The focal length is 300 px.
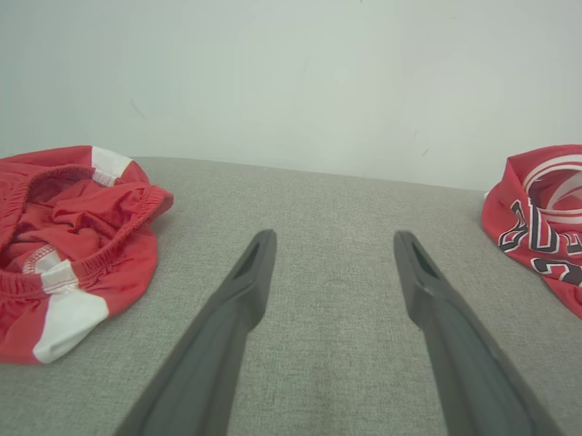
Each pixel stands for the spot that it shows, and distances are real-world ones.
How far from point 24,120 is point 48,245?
58.7 cm

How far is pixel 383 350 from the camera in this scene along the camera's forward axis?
0.185 meters

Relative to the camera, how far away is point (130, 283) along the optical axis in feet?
0.711

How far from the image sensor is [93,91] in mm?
589

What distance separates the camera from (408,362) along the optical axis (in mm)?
178

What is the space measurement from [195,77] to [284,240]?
0.436 m

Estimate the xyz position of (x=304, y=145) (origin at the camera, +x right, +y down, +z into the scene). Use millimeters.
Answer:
(30, -150, 608)

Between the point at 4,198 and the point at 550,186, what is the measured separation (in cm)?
48.6

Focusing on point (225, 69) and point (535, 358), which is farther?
point (225, 69)

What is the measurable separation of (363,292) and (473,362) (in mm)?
173

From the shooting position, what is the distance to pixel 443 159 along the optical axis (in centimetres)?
59.7

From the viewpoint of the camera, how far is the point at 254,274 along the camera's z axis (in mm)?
84

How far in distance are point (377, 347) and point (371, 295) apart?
0.044 metres

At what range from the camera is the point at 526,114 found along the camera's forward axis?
536 mm

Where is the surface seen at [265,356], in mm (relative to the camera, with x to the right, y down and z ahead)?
(-16, 88, 182)

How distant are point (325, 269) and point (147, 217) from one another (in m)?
0.153

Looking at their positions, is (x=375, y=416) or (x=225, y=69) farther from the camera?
(x=225, y=69)

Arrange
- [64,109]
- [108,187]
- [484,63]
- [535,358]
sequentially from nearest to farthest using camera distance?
[535,358]
[108,187]
[484,63]
[64,109]

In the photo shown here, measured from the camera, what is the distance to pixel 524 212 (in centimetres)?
26.1

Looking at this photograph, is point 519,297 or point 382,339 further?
point 519,297

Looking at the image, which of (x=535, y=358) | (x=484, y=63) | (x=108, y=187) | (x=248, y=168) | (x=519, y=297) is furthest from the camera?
(x=484, y=63)

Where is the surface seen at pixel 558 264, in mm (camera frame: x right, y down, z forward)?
(247, 42, 234)

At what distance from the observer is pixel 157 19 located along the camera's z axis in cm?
52.4
